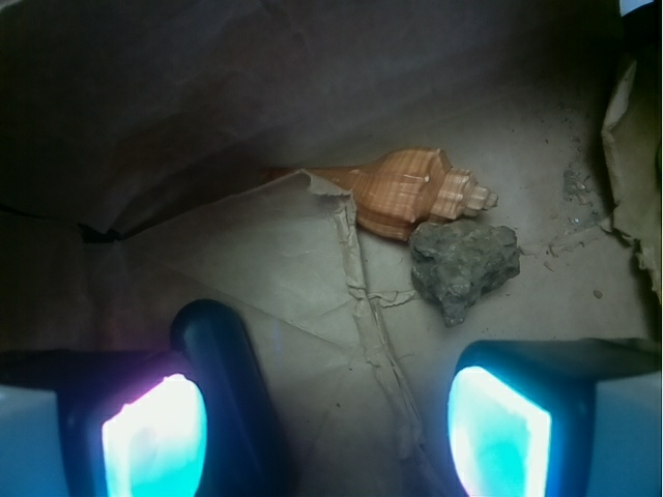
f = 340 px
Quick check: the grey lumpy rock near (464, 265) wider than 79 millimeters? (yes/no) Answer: no
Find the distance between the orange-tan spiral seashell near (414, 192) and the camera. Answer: Its depth is about 11.0 centimeters.
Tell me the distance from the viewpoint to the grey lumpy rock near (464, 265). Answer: It's 10.3 centimeters away.
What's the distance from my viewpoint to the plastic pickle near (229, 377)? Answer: Approximately 11.7 centimeters.
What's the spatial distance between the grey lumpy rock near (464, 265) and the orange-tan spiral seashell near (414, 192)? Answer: They're about 2.8 centimeters apart.
